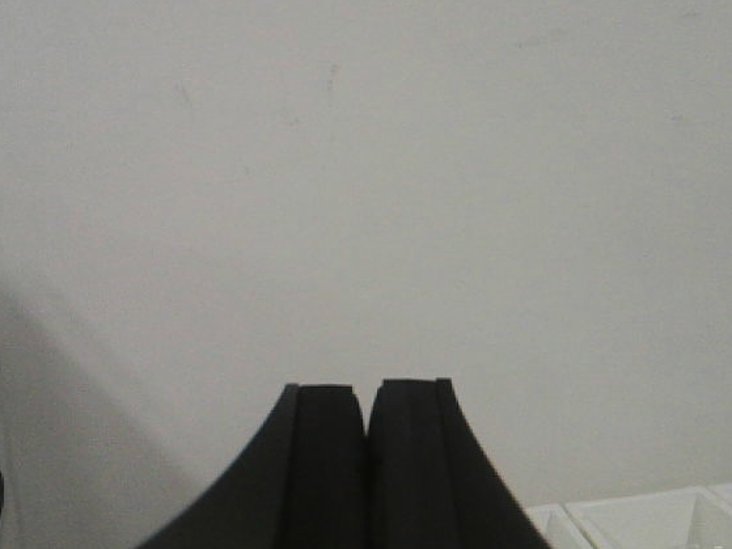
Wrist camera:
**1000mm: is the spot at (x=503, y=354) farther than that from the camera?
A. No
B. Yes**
A

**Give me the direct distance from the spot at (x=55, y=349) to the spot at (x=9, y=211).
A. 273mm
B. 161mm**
B

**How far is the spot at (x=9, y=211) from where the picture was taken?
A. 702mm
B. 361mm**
A

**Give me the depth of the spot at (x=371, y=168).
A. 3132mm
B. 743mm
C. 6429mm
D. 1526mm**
B

